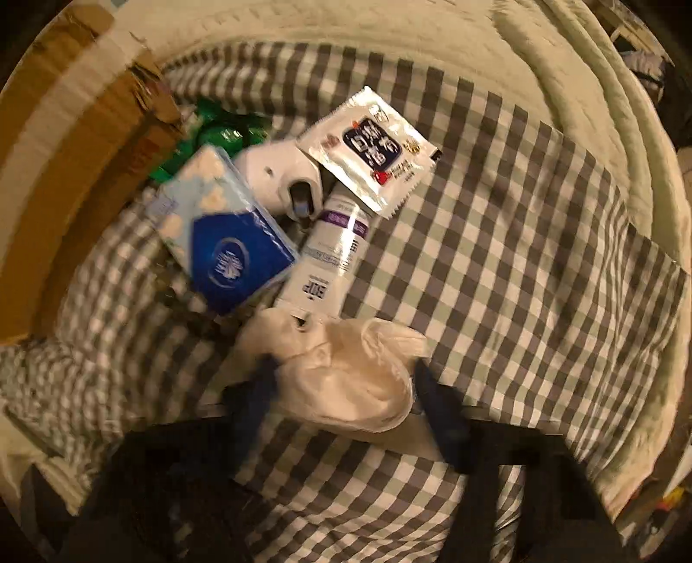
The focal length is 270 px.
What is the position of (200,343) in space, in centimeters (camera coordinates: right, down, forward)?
(-7.9, 3.0, 12.7)

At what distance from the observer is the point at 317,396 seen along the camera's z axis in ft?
0.346

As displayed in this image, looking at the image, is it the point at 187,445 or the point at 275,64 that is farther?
the point at 275,64

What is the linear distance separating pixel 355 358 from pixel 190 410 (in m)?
0.099

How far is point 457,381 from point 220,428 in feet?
0.418

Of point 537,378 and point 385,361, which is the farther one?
point 537,378

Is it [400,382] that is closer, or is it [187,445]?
[187,445]

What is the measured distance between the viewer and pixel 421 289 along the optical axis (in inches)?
5.64

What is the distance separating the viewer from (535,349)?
15.1cm

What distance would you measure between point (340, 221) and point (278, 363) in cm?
7.6

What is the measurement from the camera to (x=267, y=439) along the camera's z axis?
12.0cm

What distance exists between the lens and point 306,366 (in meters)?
0.110

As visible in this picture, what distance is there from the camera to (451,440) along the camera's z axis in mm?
70

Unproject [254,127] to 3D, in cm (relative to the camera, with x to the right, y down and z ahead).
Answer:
(-6.1, -10.7, 14.5)

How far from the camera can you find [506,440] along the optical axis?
6.0 centimetres

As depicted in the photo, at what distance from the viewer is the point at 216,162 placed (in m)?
0.106

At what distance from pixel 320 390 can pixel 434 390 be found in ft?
0.153

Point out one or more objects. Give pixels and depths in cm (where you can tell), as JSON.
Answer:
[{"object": "cream quilt", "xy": [584, 108]}, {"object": "white tube", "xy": [329, 256], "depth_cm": 13.3}, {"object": "green wrapper", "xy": [225, 130], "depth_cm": 13.9}, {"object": "cardboard box", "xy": [65, 173]}, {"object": "silver sachet", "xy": [372, 147]}, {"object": "crumpled white plastic bag", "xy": [350, 390], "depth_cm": 10.8}]
